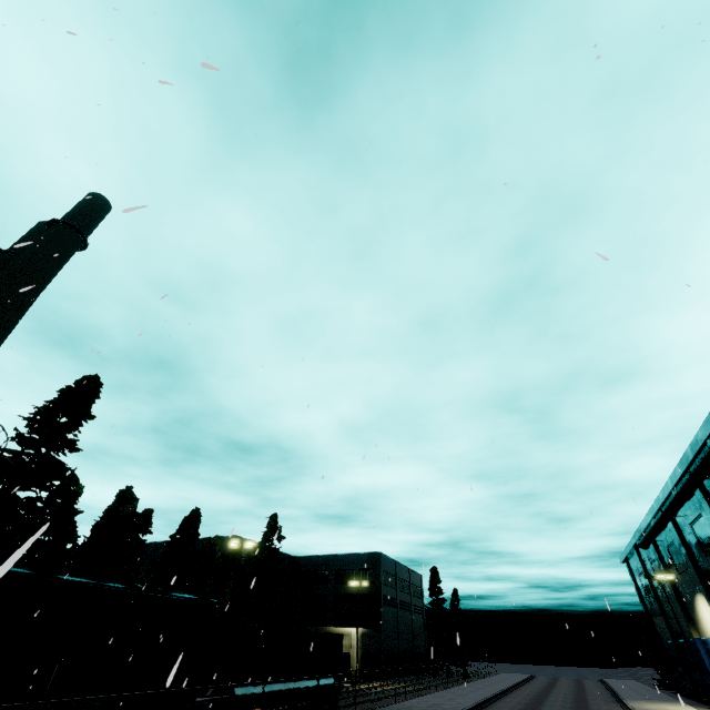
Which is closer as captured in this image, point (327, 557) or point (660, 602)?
point (660, 602)

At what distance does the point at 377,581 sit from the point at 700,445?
4602 centimetres

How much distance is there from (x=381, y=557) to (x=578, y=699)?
90.9 ft

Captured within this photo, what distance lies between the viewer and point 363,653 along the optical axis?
45.2m

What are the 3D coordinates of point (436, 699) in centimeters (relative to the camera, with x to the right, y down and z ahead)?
(715, 3019, 3111)

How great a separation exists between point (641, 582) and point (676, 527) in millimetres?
27483

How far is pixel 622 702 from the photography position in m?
35.2

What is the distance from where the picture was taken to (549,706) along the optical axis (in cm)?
3200

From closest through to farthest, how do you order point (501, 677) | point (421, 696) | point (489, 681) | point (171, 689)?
point (171, 689)
point (421, 696)
point (489, 681)
point (501, 677)

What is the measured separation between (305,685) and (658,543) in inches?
1697

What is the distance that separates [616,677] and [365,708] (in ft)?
253

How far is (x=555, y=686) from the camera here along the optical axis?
5081cm

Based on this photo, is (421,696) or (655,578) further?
(655,578)

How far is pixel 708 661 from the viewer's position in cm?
3506

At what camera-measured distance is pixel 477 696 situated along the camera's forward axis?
3431 cm

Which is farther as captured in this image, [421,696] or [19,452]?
[421,696]

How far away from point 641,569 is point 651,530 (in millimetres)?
17854

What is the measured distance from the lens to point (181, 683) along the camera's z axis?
14531mm

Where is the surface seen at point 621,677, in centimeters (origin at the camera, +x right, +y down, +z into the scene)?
(5228, 6315, 6956)

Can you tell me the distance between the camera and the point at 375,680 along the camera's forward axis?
45344 millimetres

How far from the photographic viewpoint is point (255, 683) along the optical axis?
721 inches

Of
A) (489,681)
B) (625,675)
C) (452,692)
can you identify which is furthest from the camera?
(625,675)

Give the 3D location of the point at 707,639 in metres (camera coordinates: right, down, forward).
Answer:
(34.35, 27.75, 34.62)
